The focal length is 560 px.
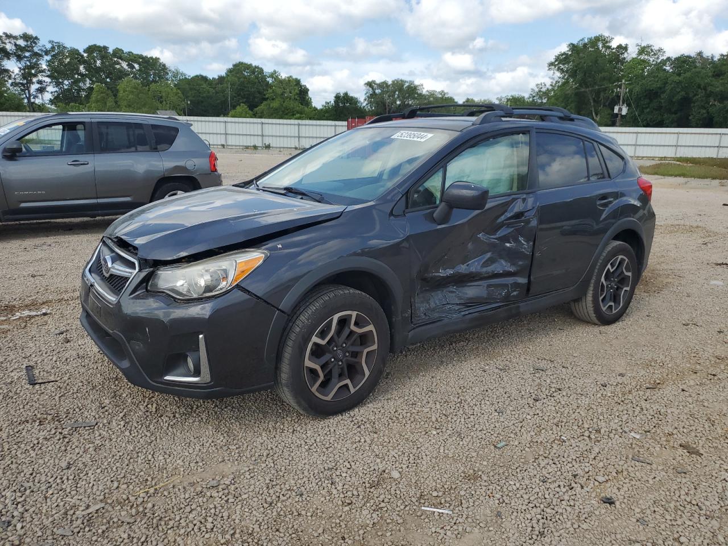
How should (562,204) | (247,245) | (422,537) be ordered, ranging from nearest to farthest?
(422,537) → (247,245) → (562,204)

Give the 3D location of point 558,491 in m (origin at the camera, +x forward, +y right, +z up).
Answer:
(2.62, 0.91, -1.02)

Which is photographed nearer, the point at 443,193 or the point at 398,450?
the point at 398,450

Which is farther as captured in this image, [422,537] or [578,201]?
[578,201]

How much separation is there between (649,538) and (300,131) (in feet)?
145

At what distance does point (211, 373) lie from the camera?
9.04 feet

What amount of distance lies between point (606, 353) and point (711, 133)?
44932 mm

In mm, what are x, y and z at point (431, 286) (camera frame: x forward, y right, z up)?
(3484, 422, -86)

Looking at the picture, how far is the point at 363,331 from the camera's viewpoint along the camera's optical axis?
3.15m

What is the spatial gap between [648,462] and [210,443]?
225cm

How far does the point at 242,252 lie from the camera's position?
281 centimetres

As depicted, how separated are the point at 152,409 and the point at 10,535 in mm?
1040

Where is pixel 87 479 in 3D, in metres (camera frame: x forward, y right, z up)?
(2.61, -1.28, -0.96)

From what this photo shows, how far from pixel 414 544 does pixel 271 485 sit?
2.39 ft

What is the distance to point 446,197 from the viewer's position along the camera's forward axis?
3340 millimetres

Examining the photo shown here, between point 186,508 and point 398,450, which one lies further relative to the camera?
point 398,450

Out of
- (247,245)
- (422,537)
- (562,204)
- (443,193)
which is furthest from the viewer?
(562,204)

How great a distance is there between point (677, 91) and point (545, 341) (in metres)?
72.0

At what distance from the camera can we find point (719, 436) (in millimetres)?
3123

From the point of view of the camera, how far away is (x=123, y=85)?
65.4 m

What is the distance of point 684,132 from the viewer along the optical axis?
135 ft

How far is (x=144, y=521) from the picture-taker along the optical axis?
236 cm

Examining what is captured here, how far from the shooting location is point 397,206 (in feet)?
10.9
